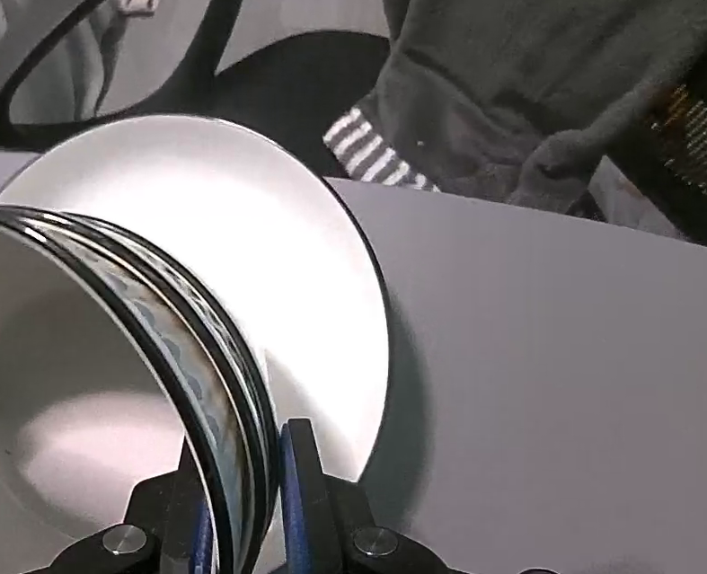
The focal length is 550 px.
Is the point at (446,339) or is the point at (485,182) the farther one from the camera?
point at (485,182)
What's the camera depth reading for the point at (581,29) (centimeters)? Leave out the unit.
34.7
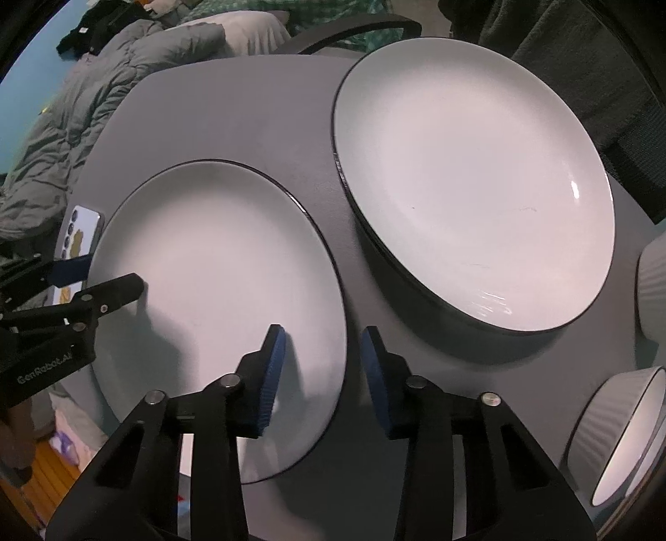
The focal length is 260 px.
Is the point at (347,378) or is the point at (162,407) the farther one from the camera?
point at (347,378)
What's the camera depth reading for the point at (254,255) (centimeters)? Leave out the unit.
12.6
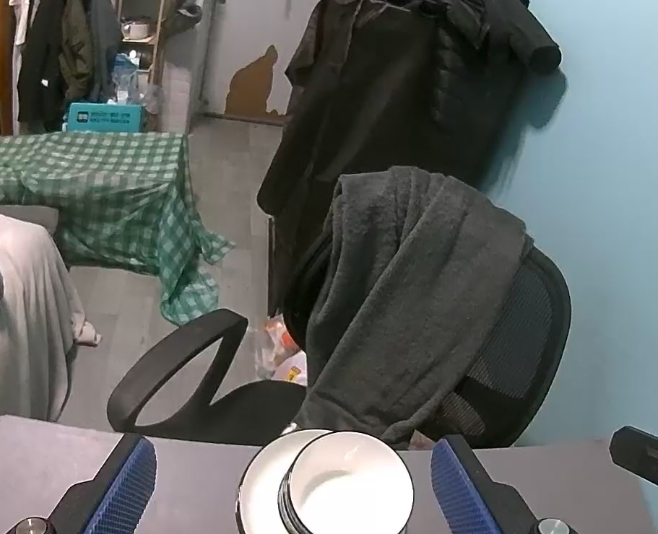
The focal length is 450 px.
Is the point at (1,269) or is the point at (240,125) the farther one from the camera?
point at (240,125)
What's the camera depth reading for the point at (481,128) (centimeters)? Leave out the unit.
102.1
